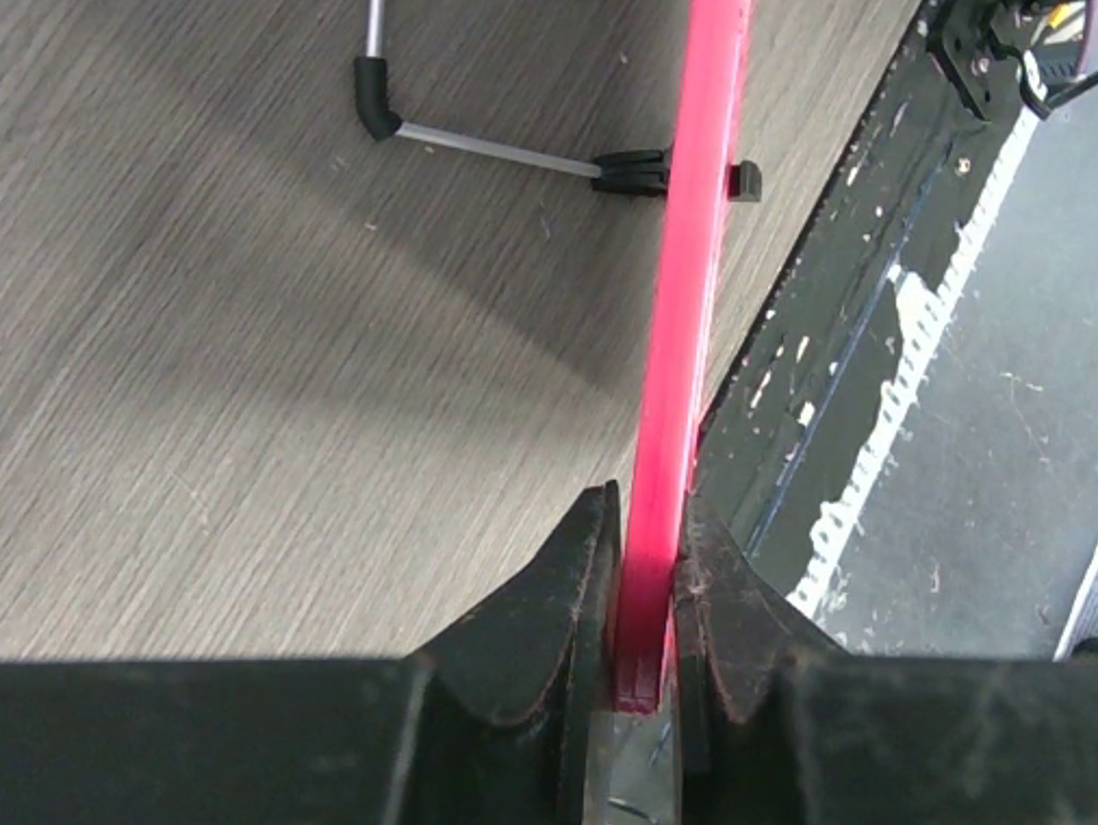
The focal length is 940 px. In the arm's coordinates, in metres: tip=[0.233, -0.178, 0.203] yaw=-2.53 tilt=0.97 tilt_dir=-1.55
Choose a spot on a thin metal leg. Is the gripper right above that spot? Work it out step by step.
Thin metal leg: pixel (413, 131)
Where the gripper would land: (260, 395)
Gap right in the image ~ 0.052 m
Gap up in the image ~ 0.087 m
Image right, in the arm's axes = (cos(yaw), sin(yaw)) = (cos(-2.53), sin(-2.53)) = (-0.819, -0.574)
Image up, in the arm's axes = (-sin(yaw), cos(yaw)) = (0.574, -0.819)
Move = gap right * image right + gap up * image up = 0.052 * (-0.819, -0.574) + 0.087 * (0.574, -0.819) = (0.007, -0.101) m
New position = tip + move = (0.233, -0.178) + (0.007, -0.101) = (0.240, -0.279) m
Distance to move = sqrt(0.007**2 + (-0.101)**2) = 0.101 m
Lined up (within 0.02 m)? 0.101 >= 0.02, so no
